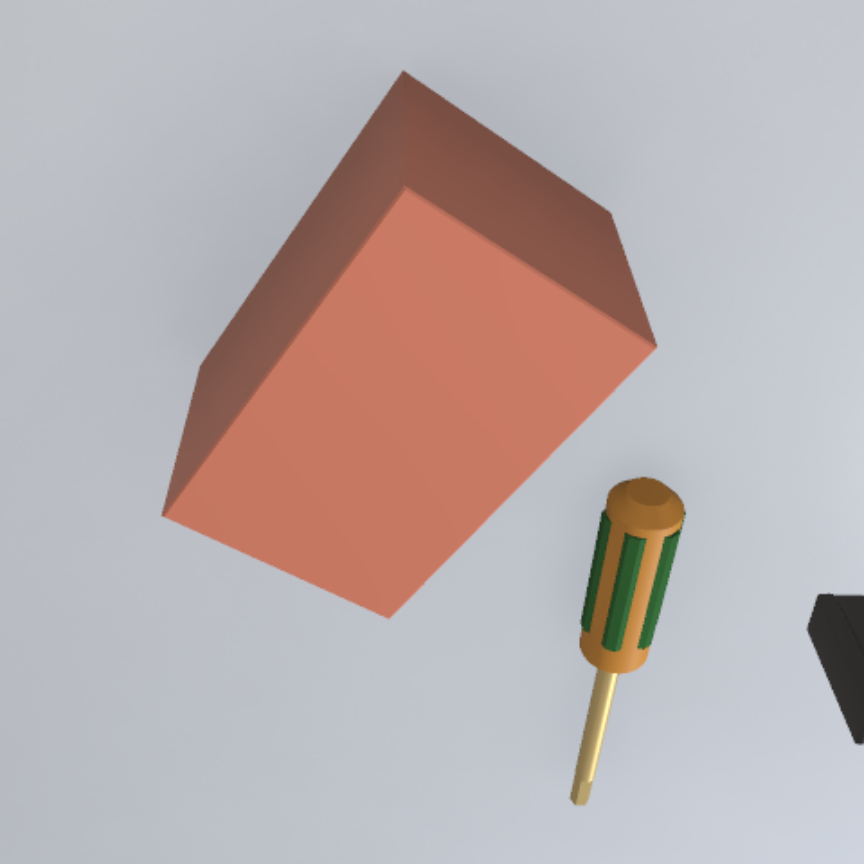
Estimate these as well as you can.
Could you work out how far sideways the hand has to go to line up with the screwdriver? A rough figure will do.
4 centimeters right
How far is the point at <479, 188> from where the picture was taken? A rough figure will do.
14 centimeters
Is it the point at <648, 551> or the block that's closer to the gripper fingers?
The block
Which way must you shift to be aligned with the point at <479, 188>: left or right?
Right
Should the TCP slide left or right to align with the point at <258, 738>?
Left
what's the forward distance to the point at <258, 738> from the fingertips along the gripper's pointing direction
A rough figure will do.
8 centimeters
